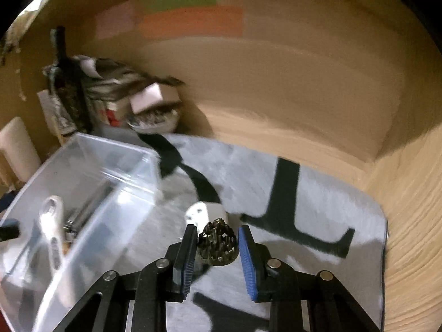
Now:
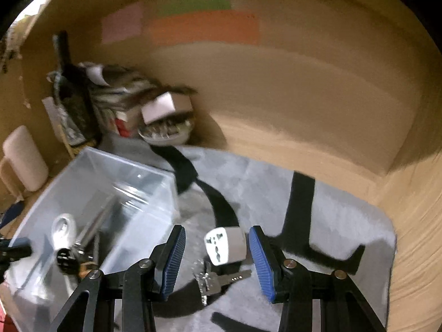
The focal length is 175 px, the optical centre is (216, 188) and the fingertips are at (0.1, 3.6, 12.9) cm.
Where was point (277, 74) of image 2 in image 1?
[260, 64]
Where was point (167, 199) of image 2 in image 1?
[151, 180]
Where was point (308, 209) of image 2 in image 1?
[293, 193]
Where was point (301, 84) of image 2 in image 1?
[283, 73]
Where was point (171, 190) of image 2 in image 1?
[155, 172]
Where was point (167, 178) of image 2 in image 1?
[152, 160]
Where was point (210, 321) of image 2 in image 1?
[191, 302]
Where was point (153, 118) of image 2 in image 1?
[142, 107]
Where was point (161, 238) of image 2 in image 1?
[144, 217]
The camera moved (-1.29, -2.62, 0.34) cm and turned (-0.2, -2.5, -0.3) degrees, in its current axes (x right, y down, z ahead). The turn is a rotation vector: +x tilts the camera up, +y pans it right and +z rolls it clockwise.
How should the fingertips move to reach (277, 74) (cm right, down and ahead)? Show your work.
Match in image 1: (260, 64)
Lens distortion: too large to triangulate
Depth by eye ≈ 23.2 cm
Right of the camera ≈ 10.0 cm
Down from the camera ≈ -18.7 cm
From the fingertips = (right, down, depth) - fingertips = (10.0, -18.7, 23.2) - (0.1, 3.6, 12.9) = (9.9, -22.3, 10.3) cm
Would the fingertips close on that exact spot? no
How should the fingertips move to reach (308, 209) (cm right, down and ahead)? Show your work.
Match in image 1: (293, 193)
Lens distortion: too large to triangulate
Depth by eye ≈ 23.8 cm
Right of the camera ≈ 14.0 cm
Down from the camera ≈ 3.2 cm
From the fingertips = (right, down, depth) - fingertips = (14.0, 3.2, 23.8) - (0.1, 3.6, 12.9) = (13.9, -0.4, 10.9) cm
Would the fingertips close on that exact spot? no
